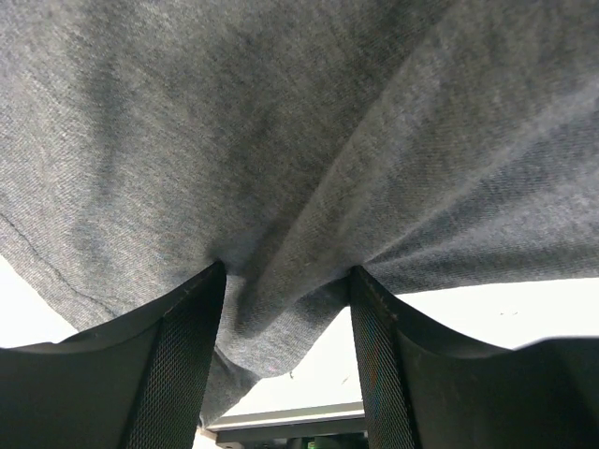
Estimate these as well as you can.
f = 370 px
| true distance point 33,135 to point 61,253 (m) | 0.051 |
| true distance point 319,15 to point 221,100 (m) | 0.035 |
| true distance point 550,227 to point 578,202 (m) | 0.011 |
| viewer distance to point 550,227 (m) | 0.120 |
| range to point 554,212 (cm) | 11.6 |
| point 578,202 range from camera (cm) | 11.3 |
